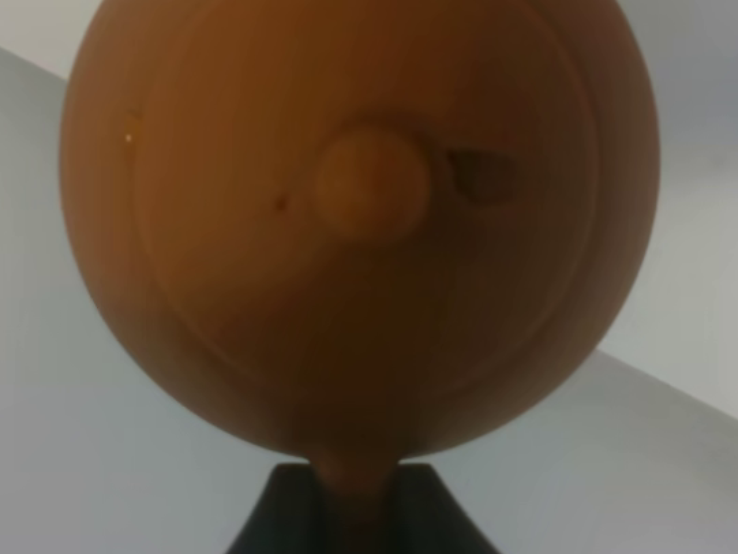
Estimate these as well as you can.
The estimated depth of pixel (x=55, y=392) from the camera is 12.4 in.
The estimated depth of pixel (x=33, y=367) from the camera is 12.3 in.
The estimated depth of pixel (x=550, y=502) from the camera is 12.7 in.
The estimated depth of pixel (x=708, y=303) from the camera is 10.3 in.
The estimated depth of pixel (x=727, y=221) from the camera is 9.1 in.
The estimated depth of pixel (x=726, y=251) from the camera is 9.5 in.
